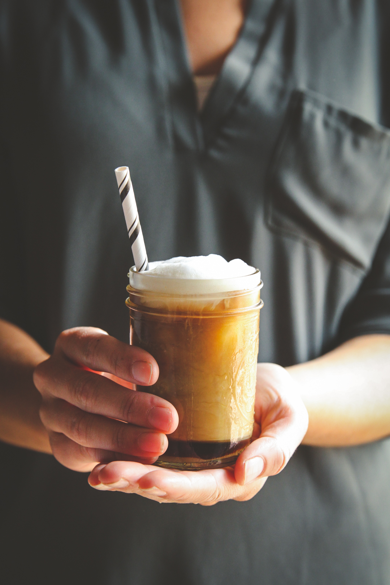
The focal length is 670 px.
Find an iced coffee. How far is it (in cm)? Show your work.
Location: (200, 351)
Endpoints: (189, 258), (214, 467)
Size in the image = √((214 − 189)² + (467 − 258)²) = 210 px
Actual size ≈ 11.1 cm
Distance from the camera = focal length × actual size ÷ size in the image = 670 × 11.1 ÷ 210 = 35.4 cm
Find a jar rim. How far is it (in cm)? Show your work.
Location: (191, 284)
Endpoints: (130, 284), (262, 285)
Size in the image = √((262 − 130)² + (285 − 284)²) = 132 px
Actual size ≈ 6.8 cm
Distance from the camera = focal length × actual size ÷ size in the image = 670 × 6.8 ÷ 132 = 34.5 cm
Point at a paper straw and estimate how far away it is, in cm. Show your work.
Location: (131, 218)
Endpoints: (121, 167), (143, 271)
Size in the image = √((143 − 121)² + (271 − 167)²) = 106 px
Actual size ≈ 5.7 cm
Distance from the camera = focal length × actual size ÷ size in the image = 670 × 5.7 ÷ 106 = 36.0 cm
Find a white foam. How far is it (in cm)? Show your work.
Location: (196, 276)
Endpoints: (130, 277), (259, 273)
Size in the image = √((259 − 130)² + (277 − 273)²) = 129 px
Actual size ≈ 6.8 cm
Distance from the camera = focal length × actual size ÷ size in the image = 670 × 6.8 ÷ 129 = 35.3 cm
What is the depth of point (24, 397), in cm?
47.6
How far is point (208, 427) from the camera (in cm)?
35.8
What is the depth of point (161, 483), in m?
0.321
